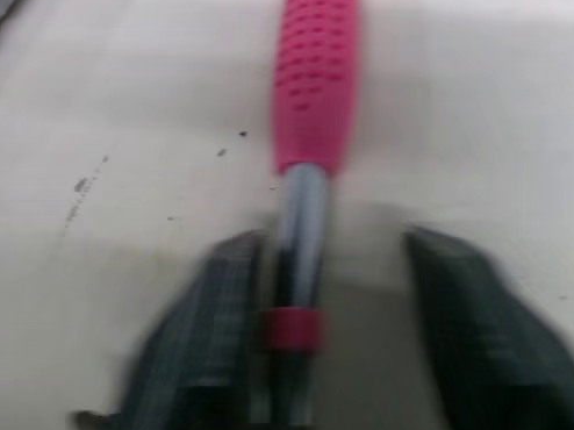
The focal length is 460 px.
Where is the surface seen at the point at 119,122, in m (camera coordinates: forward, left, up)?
(0.125, 0.046, 0.025)

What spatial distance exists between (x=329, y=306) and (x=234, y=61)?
0.242 ft

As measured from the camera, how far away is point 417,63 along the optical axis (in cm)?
12.1

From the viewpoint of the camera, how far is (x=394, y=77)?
0.120m

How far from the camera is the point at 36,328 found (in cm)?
10.5

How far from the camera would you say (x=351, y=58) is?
11.1cm

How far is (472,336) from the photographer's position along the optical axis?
0.067 meters

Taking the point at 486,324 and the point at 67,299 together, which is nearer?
the point at 486,324

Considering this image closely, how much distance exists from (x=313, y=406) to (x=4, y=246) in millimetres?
86

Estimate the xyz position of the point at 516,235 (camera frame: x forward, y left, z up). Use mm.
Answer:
(99, -50, -4)

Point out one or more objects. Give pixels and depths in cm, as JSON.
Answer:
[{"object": "metal shaft", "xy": [300, 219], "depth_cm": 9.9}]

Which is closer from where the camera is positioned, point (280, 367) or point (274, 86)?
point (280, 367)

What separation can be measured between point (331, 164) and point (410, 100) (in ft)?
0.096

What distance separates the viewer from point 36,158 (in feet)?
0.406

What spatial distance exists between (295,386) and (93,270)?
5.7cm

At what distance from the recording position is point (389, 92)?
118 millimetres

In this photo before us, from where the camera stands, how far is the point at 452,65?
11.9cm

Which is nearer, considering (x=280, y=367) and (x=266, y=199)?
(x=280, y=367)
